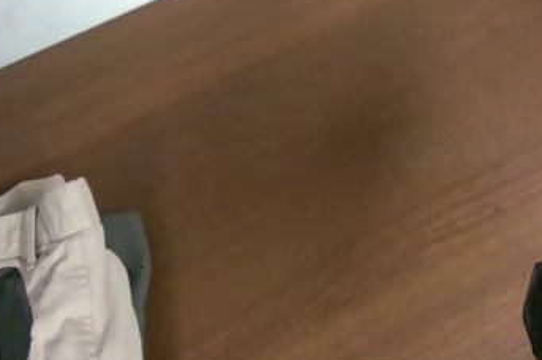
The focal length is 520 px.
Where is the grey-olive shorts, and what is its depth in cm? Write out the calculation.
Pixel: (130, 251)
Endpoints: (121, 213), (145, 334)
Size in the image = sqrt((145 - 121)^2 + (334 - 213)^2) = 123 px
Real size: about 11.1 cm
Depth = focal length * real size / size in the image = 520 * 11.1 / 123 = 46.9 cm
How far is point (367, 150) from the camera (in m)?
0.52
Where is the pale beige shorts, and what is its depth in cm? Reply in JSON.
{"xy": [71, 313], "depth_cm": 38.9}
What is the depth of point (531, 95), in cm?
53.6
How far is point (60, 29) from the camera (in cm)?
61.3
